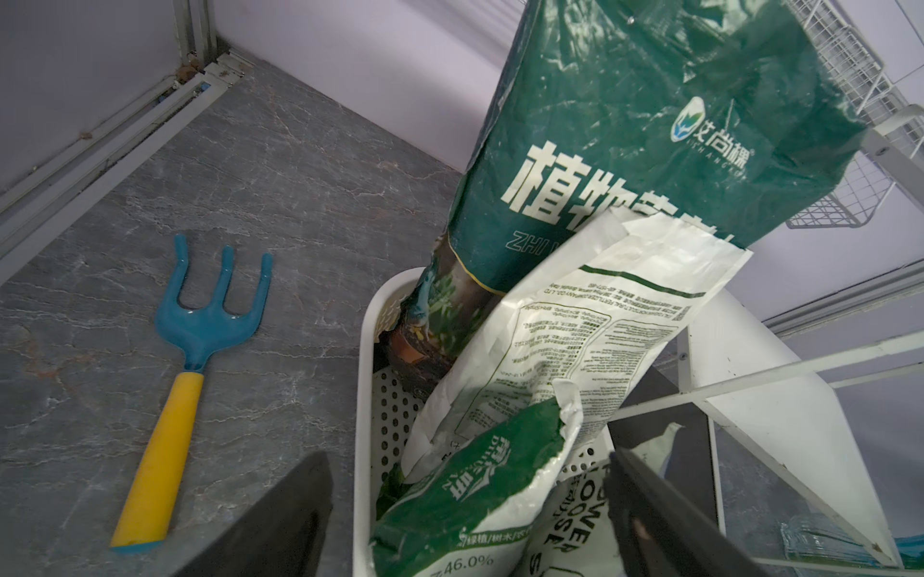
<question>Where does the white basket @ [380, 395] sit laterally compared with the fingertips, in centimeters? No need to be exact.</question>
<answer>8 cm left.</answer>
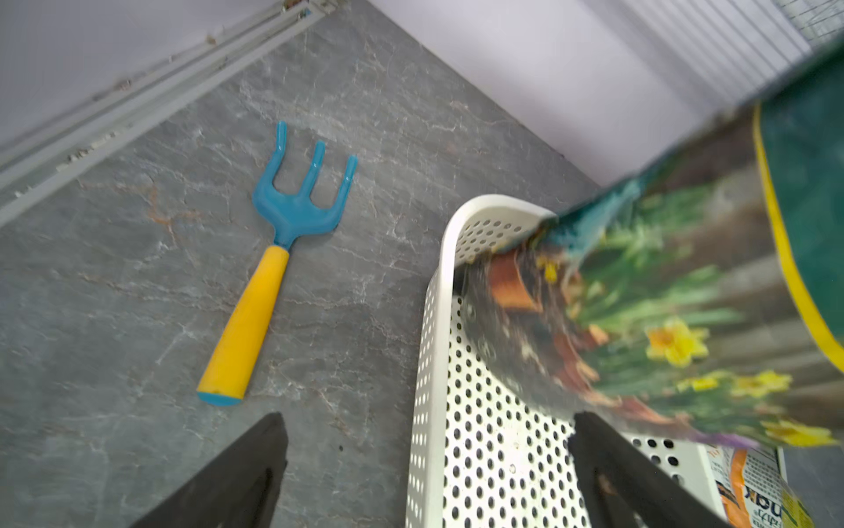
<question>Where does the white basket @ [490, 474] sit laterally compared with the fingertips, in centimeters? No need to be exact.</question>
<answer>5 cm right.</answer>
